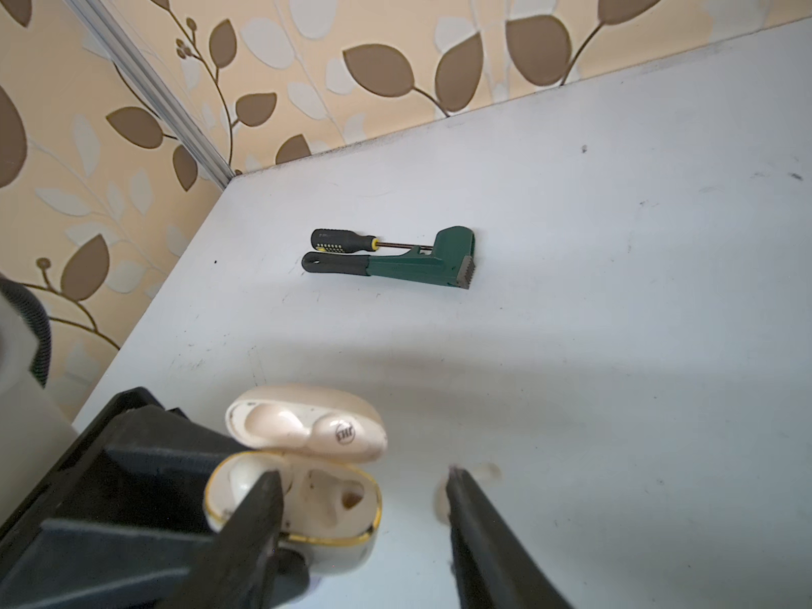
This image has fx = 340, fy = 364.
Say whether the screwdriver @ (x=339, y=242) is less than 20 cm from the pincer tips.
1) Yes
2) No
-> 2
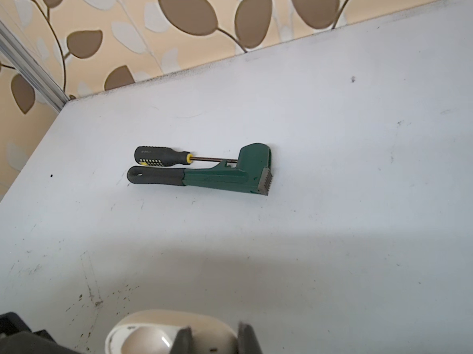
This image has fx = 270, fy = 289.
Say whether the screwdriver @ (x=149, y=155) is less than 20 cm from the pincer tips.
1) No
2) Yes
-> 1
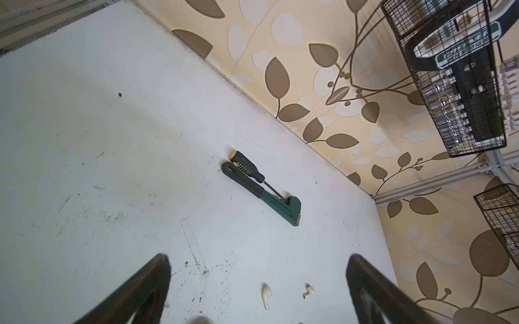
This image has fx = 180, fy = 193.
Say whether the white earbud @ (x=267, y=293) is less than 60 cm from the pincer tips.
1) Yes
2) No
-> 1
